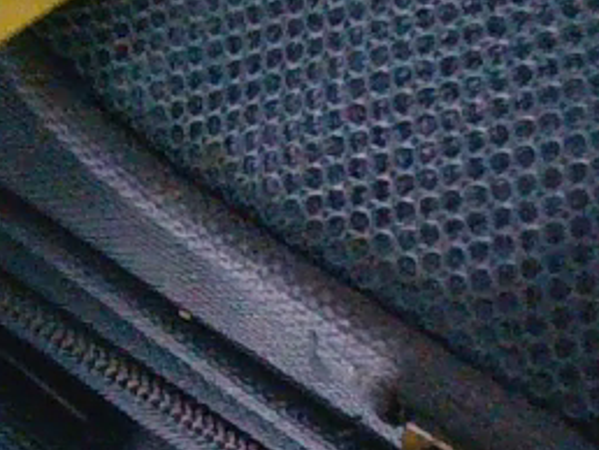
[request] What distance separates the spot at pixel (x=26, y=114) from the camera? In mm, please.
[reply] 95
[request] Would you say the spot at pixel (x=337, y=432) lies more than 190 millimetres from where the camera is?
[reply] Nope.
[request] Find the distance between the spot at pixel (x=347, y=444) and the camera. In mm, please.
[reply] 90
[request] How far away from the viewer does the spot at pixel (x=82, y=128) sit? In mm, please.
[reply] 92
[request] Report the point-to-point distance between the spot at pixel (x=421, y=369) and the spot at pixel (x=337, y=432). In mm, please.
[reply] 17
